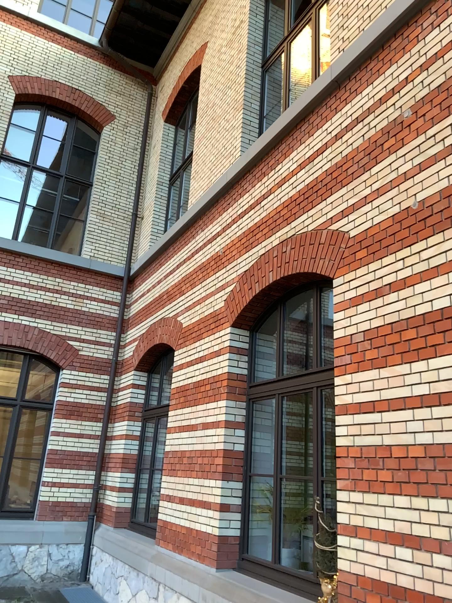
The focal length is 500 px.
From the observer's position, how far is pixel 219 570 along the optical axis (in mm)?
4746

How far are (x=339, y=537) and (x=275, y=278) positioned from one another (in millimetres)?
2332

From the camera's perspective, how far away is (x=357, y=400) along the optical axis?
3436 millimetres

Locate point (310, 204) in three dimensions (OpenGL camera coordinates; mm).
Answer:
(782, 823, -4562)

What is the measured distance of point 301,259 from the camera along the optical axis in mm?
4484

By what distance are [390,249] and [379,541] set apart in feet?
6.13

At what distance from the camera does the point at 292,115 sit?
4.81 m

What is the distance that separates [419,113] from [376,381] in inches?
74.4

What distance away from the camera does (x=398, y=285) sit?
10.9 ft

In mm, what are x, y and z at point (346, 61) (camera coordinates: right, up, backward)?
(1050, 2028, -4336)

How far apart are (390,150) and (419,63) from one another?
628 mm

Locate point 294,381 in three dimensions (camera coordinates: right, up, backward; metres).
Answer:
(0.63, -0.79, -4.55)

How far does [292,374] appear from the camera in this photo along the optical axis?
4594 mm

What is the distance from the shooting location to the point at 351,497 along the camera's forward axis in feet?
10.8

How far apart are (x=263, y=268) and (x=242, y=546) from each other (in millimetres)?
2601

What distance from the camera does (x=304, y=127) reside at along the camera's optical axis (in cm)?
489

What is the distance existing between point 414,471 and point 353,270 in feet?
4.90

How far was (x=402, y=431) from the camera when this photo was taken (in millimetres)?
3045
